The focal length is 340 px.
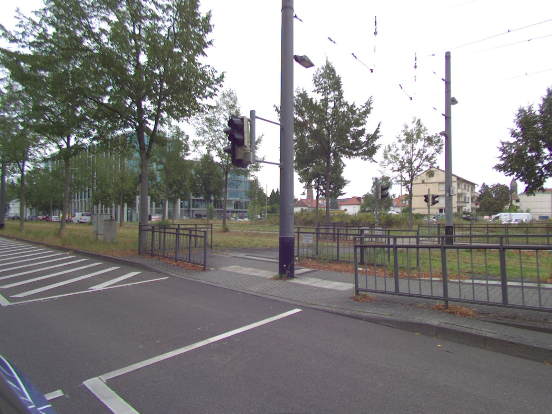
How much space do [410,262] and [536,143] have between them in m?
19.4

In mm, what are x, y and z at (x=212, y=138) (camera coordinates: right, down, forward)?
(-5190, -5417, 28306)

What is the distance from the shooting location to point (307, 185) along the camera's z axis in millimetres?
36804

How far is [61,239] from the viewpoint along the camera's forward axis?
1752cm

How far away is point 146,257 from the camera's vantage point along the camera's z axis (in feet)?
33.7

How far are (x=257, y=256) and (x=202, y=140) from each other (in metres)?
17.1

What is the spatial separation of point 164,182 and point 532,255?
170ft

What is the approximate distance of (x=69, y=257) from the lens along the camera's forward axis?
37.8 feet

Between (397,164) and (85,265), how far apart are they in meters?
25.8

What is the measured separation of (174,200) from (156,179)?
10.6 metres

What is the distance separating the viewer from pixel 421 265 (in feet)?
25.7

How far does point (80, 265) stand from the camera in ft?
32.1

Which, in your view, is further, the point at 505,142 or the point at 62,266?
the point at 505,142

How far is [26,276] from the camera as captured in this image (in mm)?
8247

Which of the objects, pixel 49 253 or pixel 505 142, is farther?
pixel 505 142

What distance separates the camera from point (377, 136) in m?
19.5

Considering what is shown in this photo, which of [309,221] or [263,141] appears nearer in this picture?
[263,141]

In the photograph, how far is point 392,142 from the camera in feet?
98.1

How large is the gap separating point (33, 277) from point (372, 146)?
57.4 ft

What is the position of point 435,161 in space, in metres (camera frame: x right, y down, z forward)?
(13.43, -3.72, 28.33)

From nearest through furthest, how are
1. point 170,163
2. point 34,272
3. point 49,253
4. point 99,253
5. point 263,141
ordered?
point 34,272, point 99,253, point 49,253, point 263,141, point 170,163

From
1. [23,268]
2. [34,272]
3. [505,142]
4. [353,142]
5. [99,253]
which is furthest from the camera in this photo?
[505,142]

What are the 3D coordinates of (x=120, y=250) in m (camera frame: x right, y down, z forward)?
(-5.28, 1.45, 11.98)
